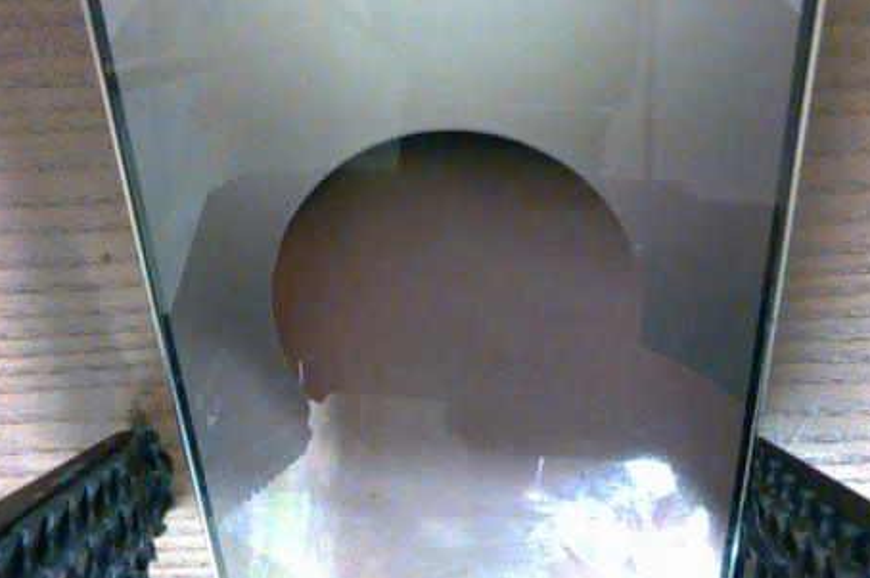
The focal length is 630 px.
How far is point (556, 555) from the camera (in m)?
0.100
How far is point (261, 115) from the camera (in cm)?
7.8
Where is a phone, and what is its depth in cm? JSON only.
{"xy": [458, 102], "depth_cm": 7.7}
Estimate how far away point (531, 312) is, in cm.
8.6
